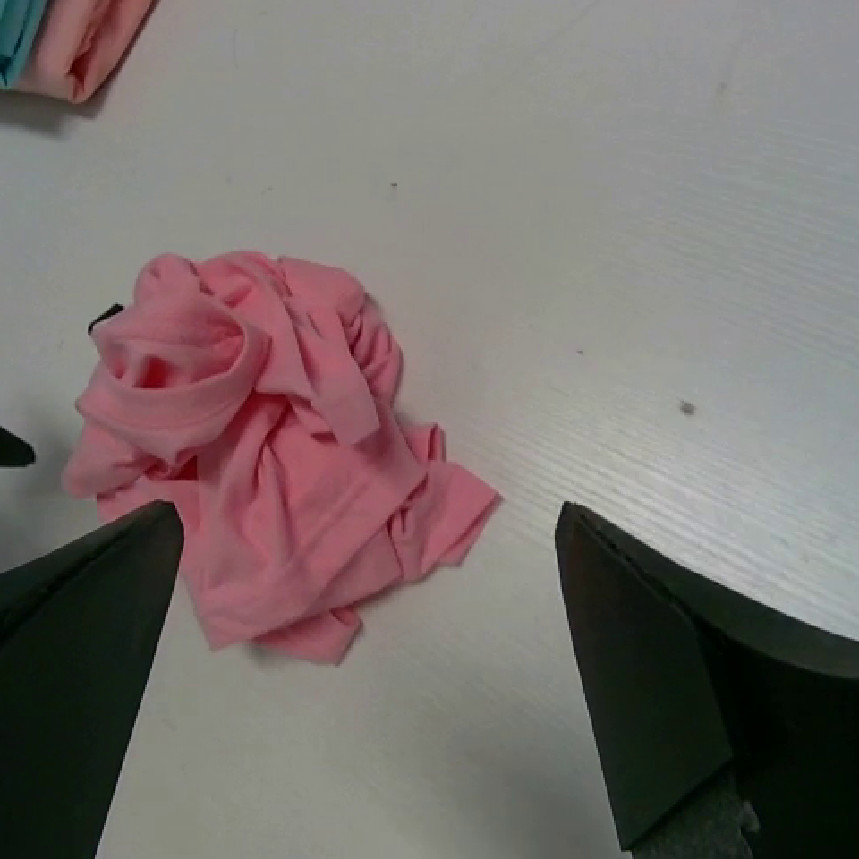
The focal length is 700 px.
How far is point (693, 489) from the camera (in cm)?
29.5
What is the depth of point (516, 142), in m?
0.369
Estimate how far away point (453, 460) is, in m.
0.342
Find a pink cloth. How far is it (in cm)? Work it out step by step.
Location: (237, 403)
Edges: (134, 302), (396, 583)
Size in pixels = √((396 - 134)² + (583 - 302)²) = 384 px
Actual size ≈ 17.1 cm
Depth = focal length · actual size / size in pixels = 700 · 17.1 / 384 = 31.2 cm
